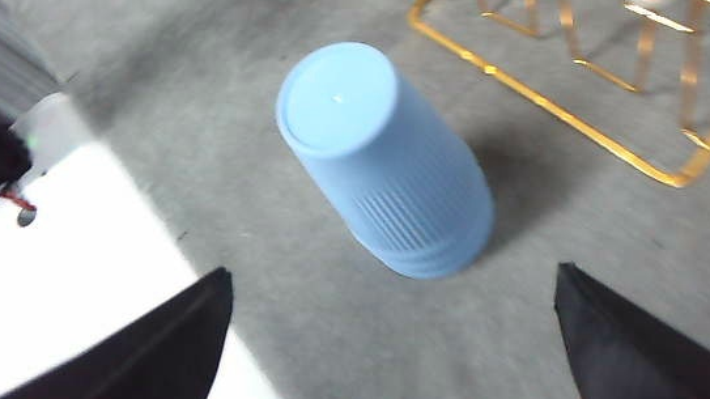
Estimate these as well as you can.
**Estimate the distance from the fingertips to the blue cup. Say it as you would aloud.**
one hundred forty-five millimetres

